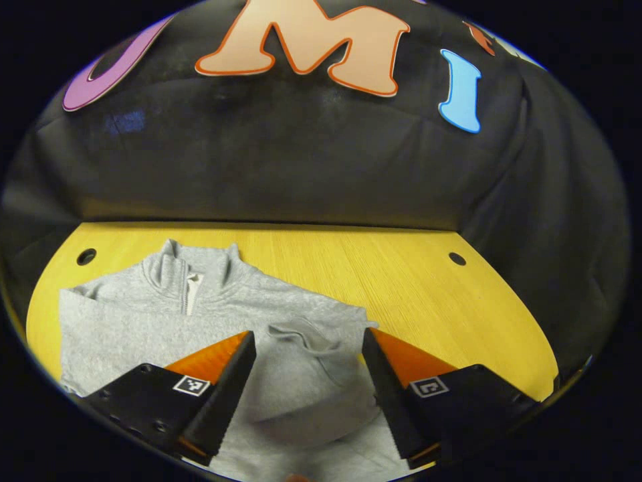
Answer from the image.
Estimate how far from the lens the grey zip-neck garment at (152, 315) is. (Unit: mm) No need to be exact. 178 millimetres
Estimate how far from the lens the yellow wooden table at (420, 302) is. (Unit: mm) No need to be exact. 324 millimetres
Estimate how far from the lens the spot at (307, 377) is. (Unit: mm) No need to be exact. 185 millimetres
Estimate how far from the lens the spot at (467, 293) is. (Unit: mm) No need to be exact. 362 millimetres
Estimate how far from the lens the spot at (237, 92) is. (Unit: mm) No need to be exact. 234 millimetres
Estimate how far from the lens the spot at (285, 295) is. (Unit: mm) No need to be exact. 288 millimetres
Which is the more faraway one, the spot at (368, 331) or the spot at (190, 111)? the spot at (190, 111)
How far off is the spot at (400, 190) from whoever took this picture? (Unit: mm) No need to be exact. 415 millimetres
